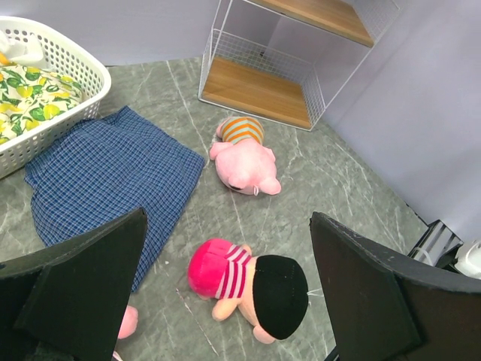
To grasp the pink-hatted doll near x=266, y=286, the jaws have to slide right.
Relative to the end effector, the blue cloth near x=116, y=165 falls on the left.
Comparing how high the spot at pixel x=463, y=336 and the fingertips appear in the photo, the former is lower.
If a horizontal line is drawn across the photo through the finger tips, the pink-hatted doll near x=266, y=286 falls below it.
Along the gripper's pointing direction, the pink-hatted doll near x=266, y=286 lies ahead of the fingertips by 62 mm.
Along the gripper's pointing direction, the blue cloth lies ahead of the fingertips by 224 mm.
